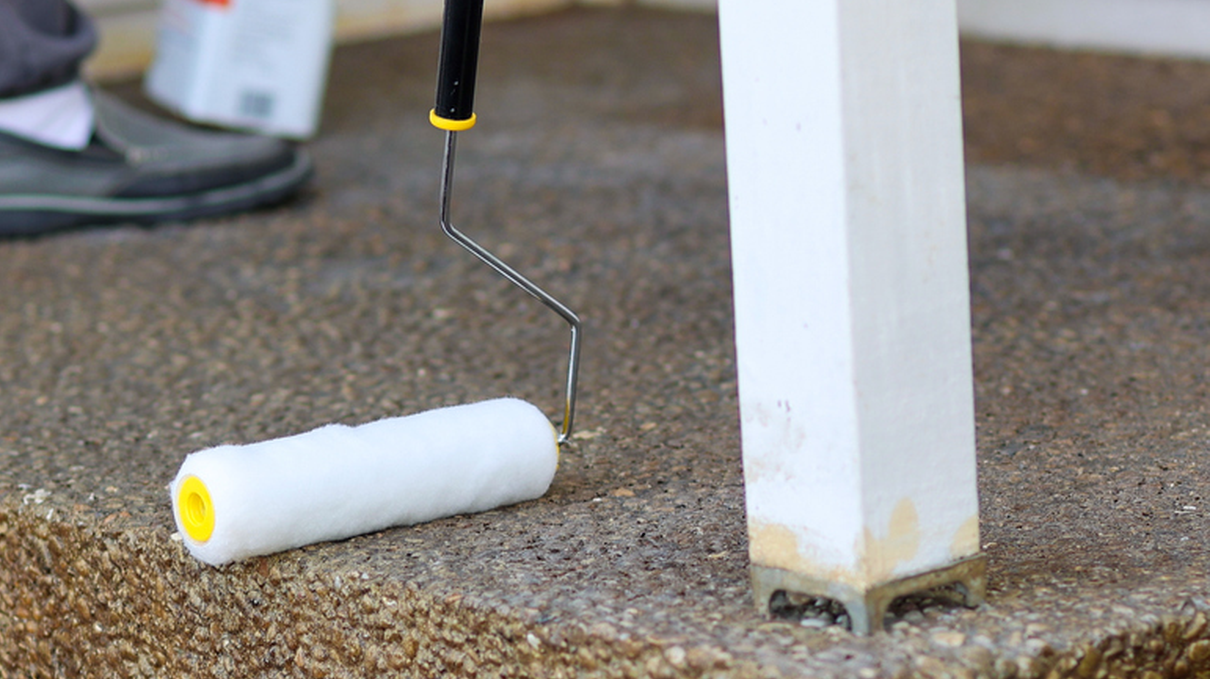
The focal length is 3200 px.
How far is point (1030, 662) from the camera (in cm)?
150.7
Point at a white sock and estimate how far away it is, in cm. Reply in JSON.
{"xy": [38, 115], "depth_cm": 256.1}
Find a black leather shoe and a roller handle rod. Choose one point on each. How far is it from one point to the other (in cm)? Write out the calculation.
Black leather shoe: at (99, 176), depth ≈ 255.0 cm
Roller handle rod: at (521, 286), depth ≈ 177.7 cm
Difference in the image plane ≈ 29.8 cm
Depth difference = 255.0 - 177.7 = 77.3 cm
Straight-line distance = sqrt(difference in the image plane^2 + depth difference^2) = sqrt(29.8^2 + 77.3^2) = 82.8 cm
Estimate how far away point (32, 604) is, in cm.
184.0
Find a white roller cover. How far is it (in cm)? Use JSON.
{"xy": [360, 477], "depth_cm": 168.4}
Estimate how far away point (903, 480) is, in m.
1.515
